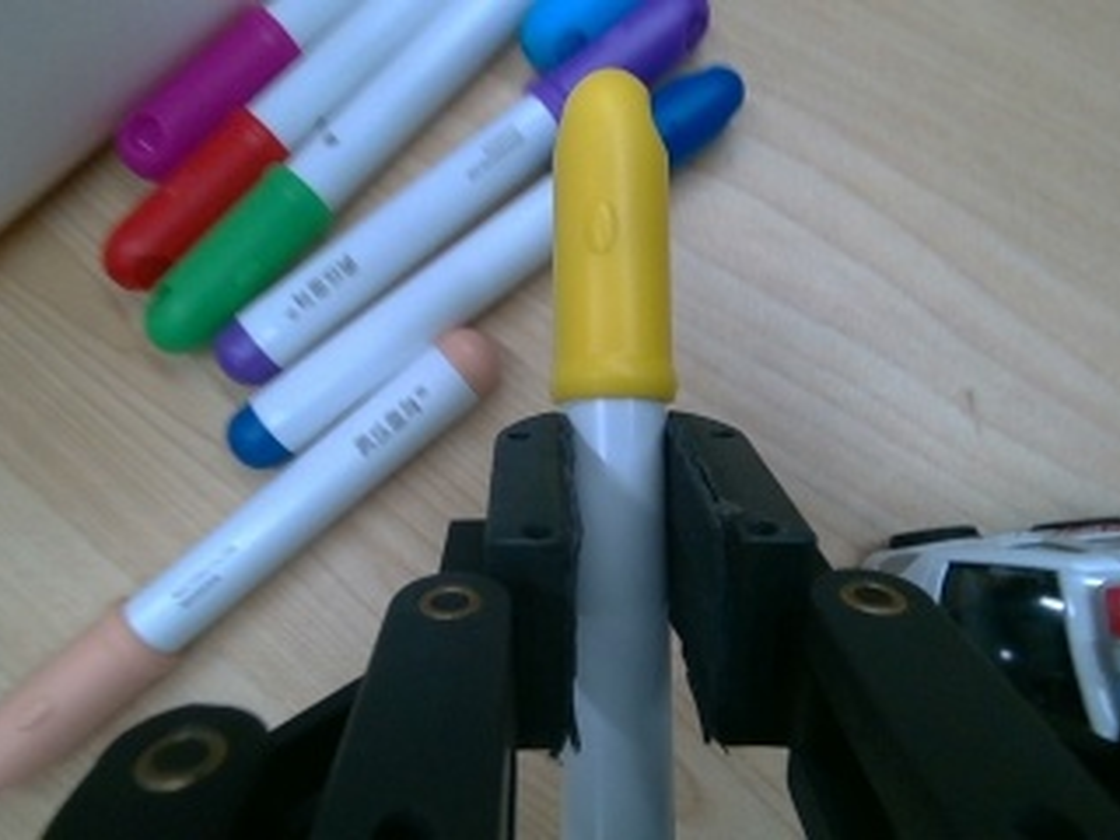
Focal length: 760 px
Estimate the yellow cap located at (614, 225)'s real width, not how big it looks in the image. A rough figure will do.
Approx. 14 mm.
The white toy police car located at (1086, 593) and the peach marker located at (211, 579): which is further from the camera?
The peach marker.
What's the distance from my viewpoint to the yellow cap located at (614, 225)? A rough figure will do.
Approx. 97 mm.
